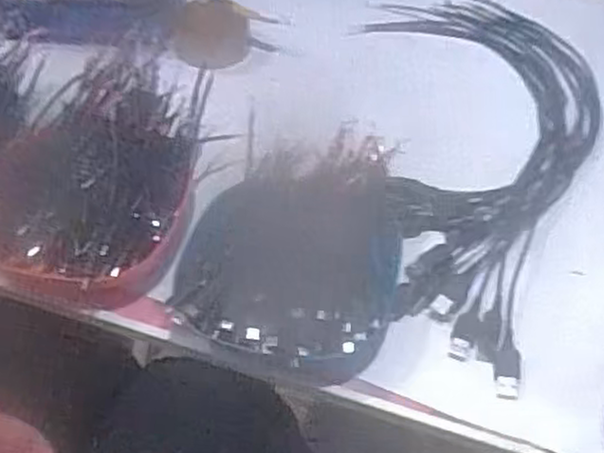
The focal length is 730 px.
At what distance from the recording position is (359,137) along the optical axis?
20.83 inches

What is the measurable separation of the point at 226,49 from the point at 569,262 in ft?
1.129

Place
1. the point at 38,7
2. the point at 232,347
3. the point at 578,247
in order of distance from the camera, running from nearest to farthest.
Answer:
the point at 232,347 < the point at 578,247 < the point at 38,7

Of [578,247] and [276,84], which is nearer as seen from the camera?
[578,247]

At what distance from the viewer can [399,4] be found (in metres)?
0.710

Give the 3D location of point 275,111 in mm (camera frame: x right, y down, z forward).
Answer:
(-21, -96, 631)

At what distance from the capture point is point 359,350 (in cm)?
44.4

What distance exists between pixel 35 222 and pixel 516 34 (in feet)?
1.485

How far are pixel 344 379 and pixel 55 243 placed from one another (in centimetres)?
20.2

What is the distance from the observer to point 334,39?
68.9cm

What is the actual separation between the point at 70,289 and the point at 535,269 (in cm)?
31.0

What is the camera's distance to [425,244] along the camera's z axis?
0.518m

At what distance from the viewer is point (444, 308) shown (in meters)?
0.474

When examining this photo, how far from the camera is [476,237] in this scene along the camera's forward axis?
51.5 cm

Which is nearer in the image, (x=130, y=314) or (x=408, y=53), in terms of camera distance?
(x=130, y=314)

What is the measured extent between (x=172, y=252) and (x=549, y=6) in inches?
18.56

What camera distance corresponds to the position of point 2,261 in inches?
19.23

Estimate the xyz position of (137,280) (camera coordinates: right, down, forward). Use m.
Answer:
(-0.105, 0.035, 0.481)

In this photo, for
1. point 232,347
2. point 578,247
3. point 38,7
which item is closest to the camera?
point 232,347

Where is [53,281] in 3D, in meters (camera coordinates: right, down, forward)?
(-0.155, 0.036, 0.476)

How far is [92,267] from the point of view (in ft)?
1.548

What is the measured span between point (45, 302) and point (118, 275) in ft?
0.189

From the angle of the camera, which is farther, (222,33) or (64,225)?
(222,33)
